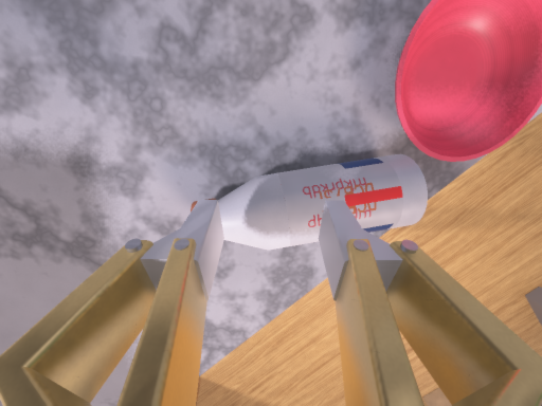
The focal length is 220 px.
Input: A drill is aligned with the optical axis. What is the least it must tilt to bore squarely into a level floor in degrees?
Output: 20 deg
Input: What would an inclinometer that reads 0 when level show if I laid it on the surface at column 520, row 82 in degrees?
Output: 54 deg
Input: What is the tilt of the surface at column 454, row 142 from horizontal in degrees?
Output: 51 deg
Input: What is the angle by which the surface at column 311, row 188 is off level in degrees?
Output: 44 deg
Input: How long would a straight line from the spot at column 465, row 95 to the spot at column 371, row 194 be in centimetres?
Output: 11.1 cm
